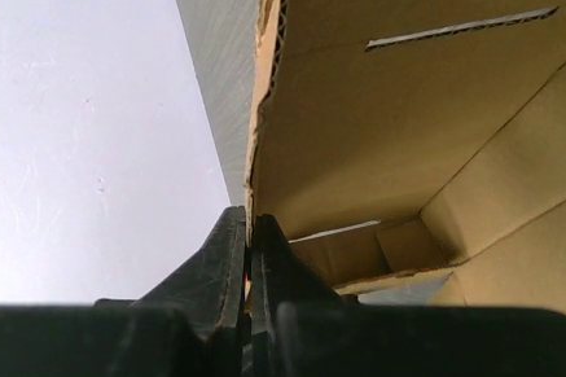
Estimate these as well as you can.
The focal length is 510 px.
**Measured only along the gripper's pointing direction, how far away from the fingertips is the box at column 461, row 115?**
1.7 cm

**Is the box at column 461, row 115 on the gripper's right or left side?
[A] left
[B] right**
[B]

